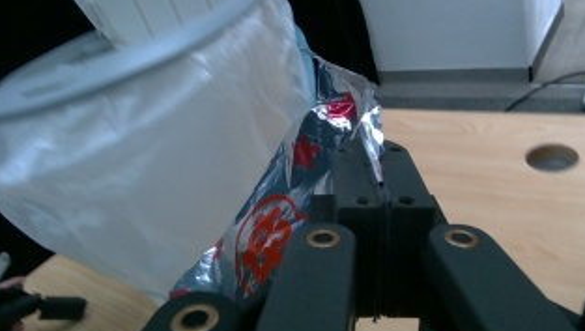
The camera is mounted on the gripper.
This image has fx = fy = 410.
Question: Tell me the distance between the camera and point x=116, y=133.
Answer: around 9 in

Question: closer to camera: point x=466, y=159 or point x=488, y=208?
Answer: point x=488, y=208

Question: Give me the range from the camera to point x=90, y=77.
Answer: around 9 in

Question: Camera distance of point x=90, y=163?
Answer: around 9 in

Question: How far from the camera would you say point x=215, y=68 is?
Answer: around 9 in

Question: please estimate depth for point x=146, y=100
Answer: around 9 in

